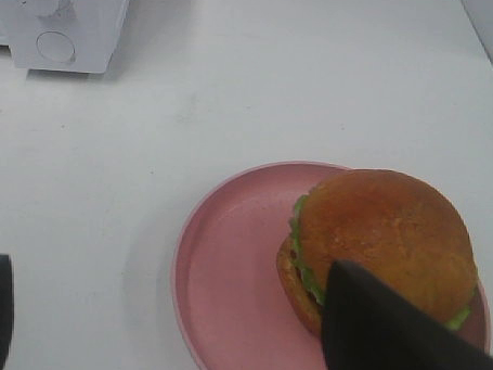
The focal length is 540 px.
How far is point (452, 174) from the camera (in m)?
0.46
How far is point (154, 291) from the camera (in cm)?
38.3
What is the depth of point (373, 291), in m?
0.11
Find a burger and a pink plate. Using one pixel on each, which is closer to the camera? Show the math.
Burger: pixel (385, 241), depth ≈ 29.3 cm
Pink plate: pixel (228, 316), depth ≈ 36.3 cm
Comparison: 29.3 < 36.3
Closer to the camera: burger
